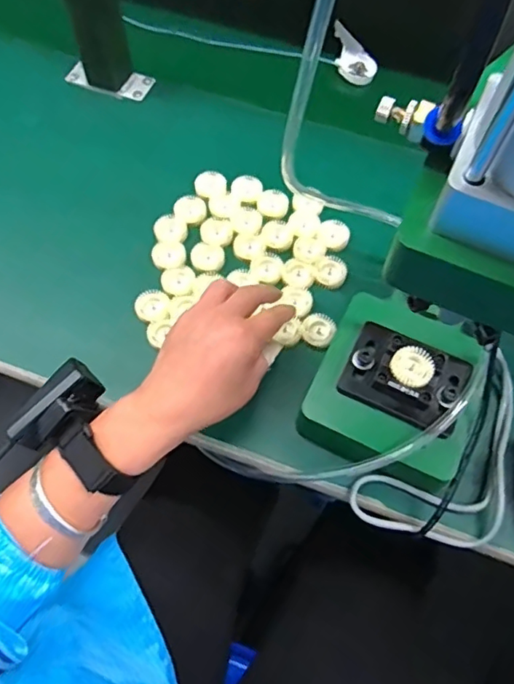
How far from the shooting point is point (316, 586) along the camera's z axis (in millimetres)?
615

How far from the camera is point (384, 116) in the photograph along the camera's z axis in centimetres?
24.1

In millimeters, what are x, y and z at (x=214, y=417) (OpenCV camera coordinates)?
(-31, 54, 396)

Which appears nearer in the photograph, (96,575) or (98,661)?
(98,661)

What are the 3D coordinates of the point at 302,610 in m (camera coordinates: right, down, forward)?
(0.050, 0.298, 0.609)

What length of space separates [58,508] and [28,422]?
0.065 m

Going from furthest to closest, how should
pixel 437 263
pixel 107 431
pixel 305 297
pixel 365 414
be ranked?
pixel 305 297
pixel 365 414
pixel 107 431
pixel 437 263

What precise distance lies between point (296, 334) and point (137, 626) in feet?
1.038

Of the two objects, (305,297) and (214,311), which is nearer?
(214,311)

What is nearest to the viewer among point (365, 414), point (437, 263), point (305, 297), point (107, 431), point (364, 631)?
point (437, 263)

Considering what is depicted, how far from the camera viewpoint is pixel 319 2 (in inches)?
9.54

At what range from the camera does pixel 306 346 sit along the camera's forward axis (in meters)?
0.498

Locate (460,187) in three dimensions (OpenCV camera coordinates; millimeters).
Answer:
(78, -60, 207)

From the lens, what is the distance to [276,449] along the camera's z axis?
1.589ft

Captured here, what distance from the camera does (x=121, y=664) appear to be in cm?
50.7

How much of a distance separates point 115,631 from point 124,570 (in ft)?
0.194

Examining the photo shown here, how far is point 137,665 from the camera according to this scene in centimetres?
50.4

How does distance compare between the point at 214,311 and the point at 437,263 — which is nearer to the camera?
the point at 437,263

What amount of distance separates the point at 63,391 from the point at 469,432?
0.307 m

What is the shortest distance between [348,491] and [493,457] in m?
0.126

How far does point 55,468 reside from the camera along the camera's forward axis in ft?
1.268

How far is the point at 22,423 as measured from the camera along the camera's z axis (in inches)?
15.47

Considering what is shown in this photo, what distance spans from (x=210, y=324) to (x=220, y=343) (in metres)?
0.017
